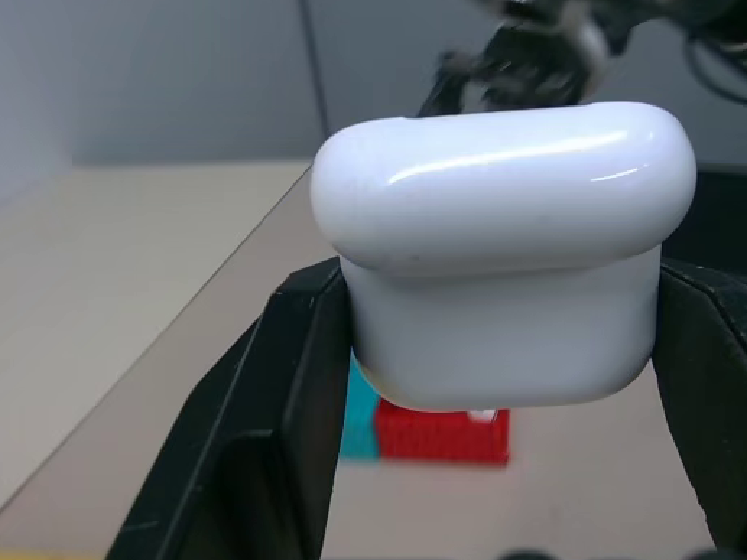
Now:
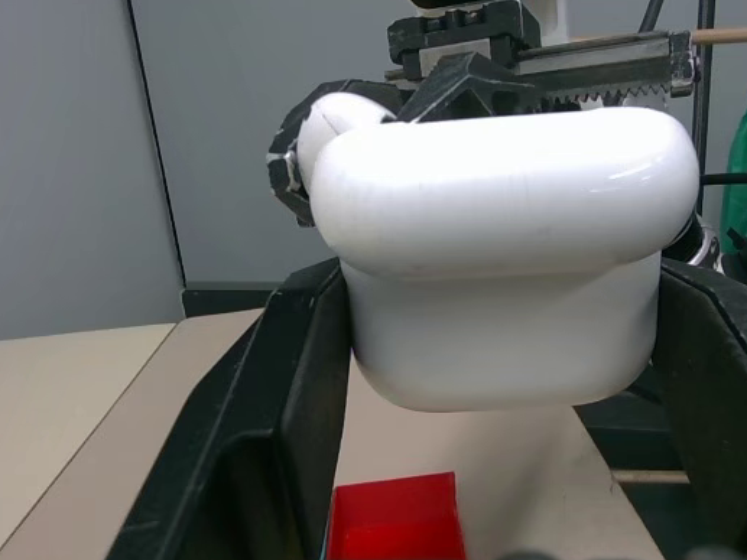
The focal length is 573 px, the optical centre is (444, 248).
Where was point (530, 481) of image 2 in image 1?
hidden
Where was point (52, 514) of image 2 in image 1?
[234, 255]
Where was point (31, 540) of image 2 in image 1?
[221, 268]
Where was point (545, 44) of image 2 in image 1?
moved
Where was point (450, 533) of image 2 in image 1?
hidden
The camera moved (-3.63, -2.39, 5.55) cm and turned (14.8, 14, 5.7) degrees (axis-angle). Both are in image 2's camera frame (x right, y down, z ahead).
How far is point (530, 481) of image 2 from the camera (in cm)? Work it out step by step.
Match in image 1: hidden, so can't triangulate
Depth by eye ≈ 36.4 cm
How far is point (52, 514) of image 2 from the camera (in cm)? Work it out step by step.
Match in image 1: (234, 255)
Lens distortion: too large to triangulate
Depth by eye ≈ 37.1 cm
